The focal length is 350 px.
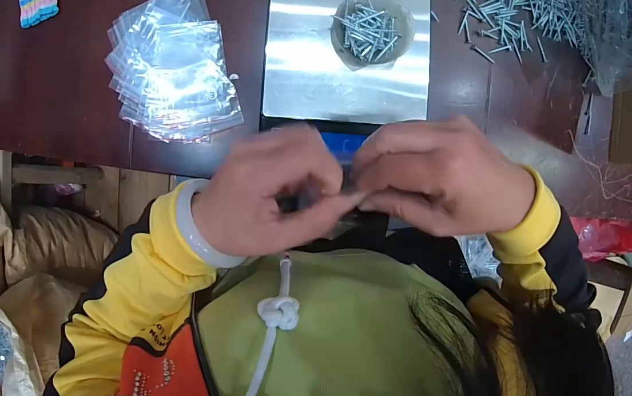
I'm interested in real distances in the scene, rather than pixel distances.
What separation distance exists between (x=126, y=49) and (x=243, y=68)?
14.1 cm

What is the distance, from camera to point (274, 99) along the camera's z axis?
0.317 m

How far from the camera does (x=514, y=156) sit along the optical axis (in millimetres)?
388

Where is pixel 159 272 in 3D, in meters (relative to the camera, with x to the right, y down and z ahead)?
(-0.111, 0.056, 0.232)

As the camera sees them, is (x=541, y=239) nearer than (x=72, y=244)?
Yes

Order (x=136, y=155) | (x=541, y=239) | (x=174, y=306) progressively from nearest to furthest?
(x=541, y=239)
(x=174, y=306)
(x=136, y=155)

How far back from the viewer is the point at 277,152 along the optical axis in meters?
0.190

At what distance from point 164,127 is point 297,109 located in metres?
0.148

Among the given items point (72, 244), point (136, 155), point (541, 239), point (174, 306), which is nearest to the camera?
point (541, 239)

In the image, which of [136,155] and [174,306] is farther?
[136,155]

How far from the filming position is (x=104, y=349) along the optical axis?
25.1cm

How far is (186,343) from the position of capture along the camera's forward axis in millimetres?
207

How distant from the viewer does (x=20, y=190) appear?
0.667 meters

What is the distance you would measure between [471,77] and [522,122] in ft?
0.303

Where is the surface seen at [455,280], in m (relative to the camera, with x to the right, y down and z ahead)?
(0.198, 0.120, 0.467)

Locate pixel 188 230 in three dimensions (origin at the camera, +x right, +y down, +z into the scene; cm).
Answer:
(-8.5, 2.2, 22.3)

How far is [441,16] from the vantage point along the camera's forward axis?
343mm

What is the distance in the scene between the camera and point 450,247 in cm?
47.3

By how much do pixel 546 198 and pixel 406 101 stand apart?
6.59 inches

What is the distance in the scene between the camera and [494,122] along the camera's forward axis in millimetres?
376

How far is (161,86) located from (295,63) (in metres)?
0.445

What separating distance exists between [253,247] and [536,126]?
38.2 centimetres
